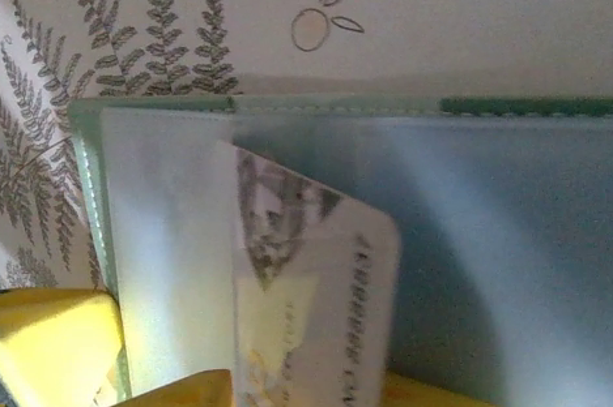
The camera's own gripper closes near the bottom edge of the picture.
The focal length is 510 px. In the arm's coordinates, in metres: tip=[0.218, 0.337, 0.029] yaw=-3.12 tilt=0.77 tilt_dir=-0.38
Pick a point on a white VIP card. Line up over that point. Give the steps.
White VIP card: pixel (316, 253)
Where the gripper would land: (340, 363)
Gap right in the image ≈ 0.010 m, ignoring height (the point only appears left of the landing spot because of the viewpoint)
Gap up in the image ≈ 0.029 m
Image right, in the arm's axes = (cos(yaw), sin(yaw)) = (cos(-3.12), sin(-3.12)) = (-1.000, -0.022)
Image up, in the arm's axes = (-sin(yaw), cos(yaw)) = (0.022, -1.000)
Move = gap right × image right + gap up × image up = 0.010 × (-1.000, -0.022) + 0.029 × (0.022, -1.000) = (-0.009, -0.029) m
Target = tip + move = (0.218, 0.337) + (-0.009, -0.029) = (0.209, 0.308) m
Length of the move = √((-0.009)² + (-0.029)²) = 0.030 m
Lined up already (within 0.02 m)? 0.030 ≥ 0.02, so no
